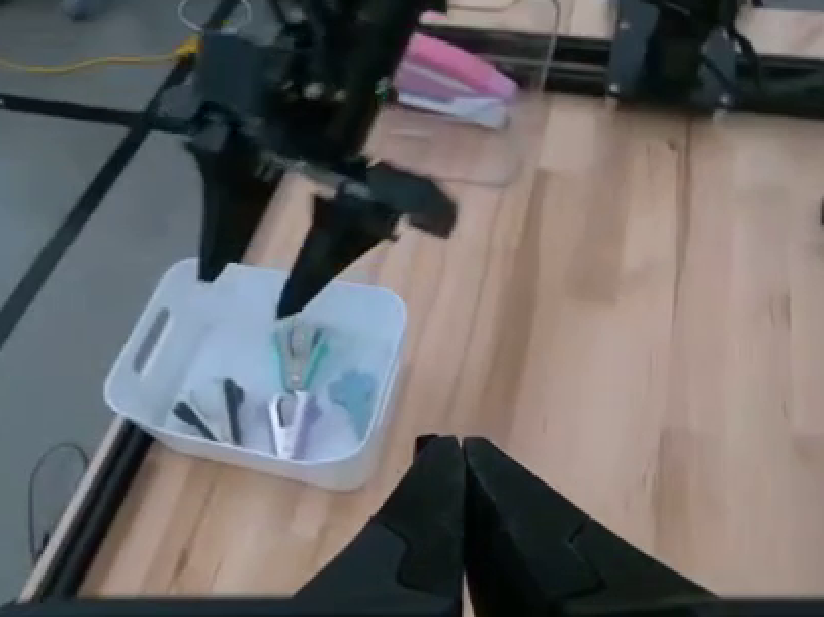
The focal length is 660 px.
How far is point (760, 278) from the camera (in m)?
0.561
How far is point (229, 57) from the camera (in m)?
0.313
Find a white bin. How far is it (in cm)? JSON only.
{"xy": [207, 344], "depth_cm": 56.4}
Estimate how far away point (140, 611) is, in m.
0.035
